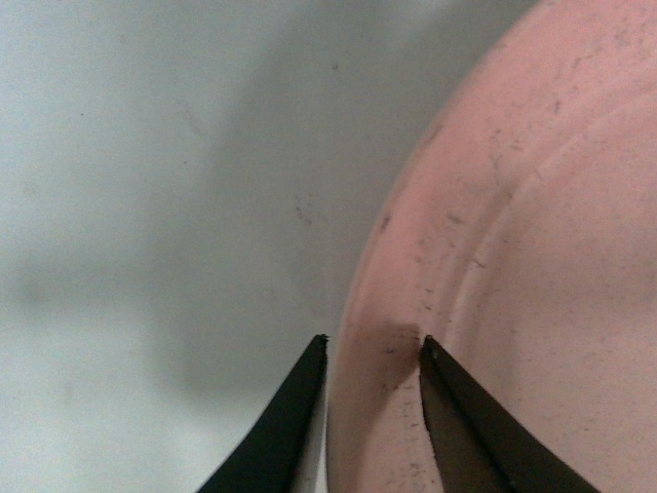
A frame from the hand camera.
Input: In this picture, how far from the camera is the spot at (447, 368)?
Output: 8.7 centimeters.
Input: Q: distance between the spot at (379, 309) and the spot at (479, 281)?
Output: 2.6 centimeters.
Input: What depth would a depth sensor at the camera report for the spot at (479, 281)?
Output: 10.0 centimeters.
